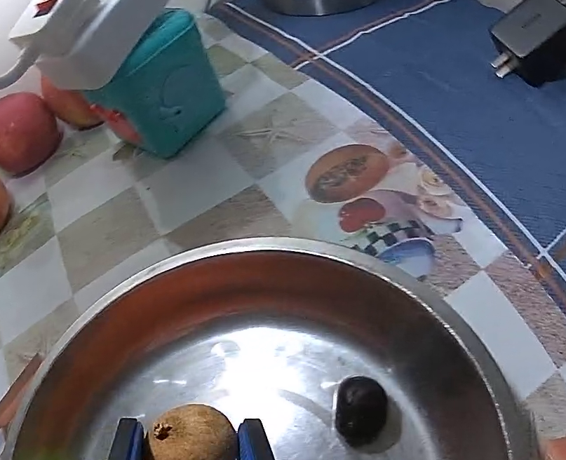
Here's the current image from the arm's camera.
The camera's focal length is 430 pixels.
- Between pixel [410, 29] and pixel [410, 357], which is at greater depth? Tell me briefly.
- Between pixel [410, 357] and pixel [410, 29], the one that lies farther from the camera is pixel [410, 29].
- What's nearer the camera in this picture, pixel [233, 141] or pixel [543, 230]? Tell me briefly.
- From the camera's viewpoint, the closer of pixel [233, 141] and pixel [543, 230] is pixel [543, 230].
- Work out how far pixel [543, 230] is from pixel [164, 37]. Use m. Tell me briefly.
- The real-world distance between pixel [543, 230] and pixel [164, 37] is approximately 0.244 m.
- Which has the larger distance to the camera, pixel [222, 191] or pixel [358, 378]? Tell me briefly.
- Between pixel [222, 191] and pixel [358, 378], the greater distance from the camera belongs to pixel [222, 191].
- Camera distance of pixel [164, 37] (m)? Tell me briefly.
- From the viewpoint of this photo, pixel [164, 37] is 0.244 m away.
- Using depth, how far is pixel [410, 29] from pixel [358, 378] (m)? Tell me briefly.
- The distance of pixel [410, 29] from pixel [358, 378] is about 0.303 m.
